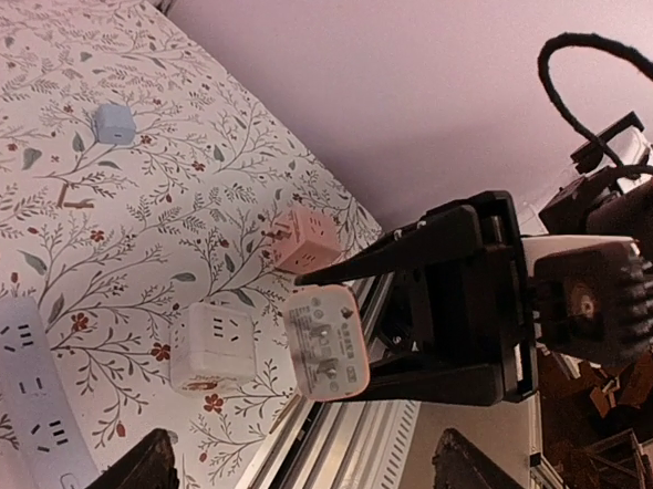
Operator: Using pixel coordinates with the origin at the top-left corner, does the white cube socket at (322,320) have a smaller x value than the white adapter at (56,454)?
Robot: No
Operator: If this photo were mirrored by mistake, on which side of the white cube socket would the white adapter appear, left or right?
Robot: Right
